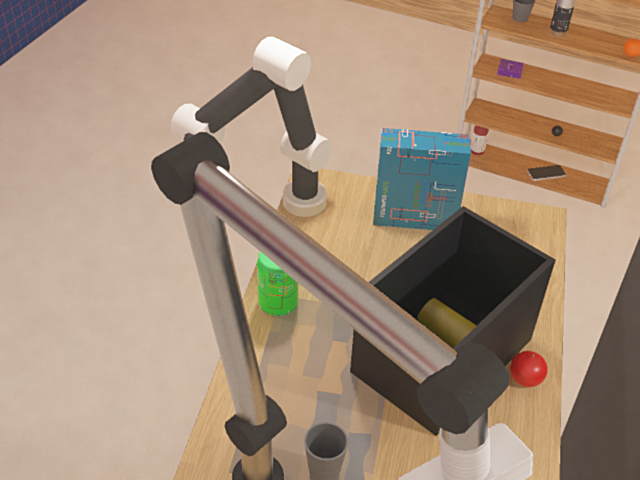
> From this photo, how wide is the box?
[A] 0.18 meters [B] 1.46 meters [C] 0.36 meters [D] 0.72 meters
[A]
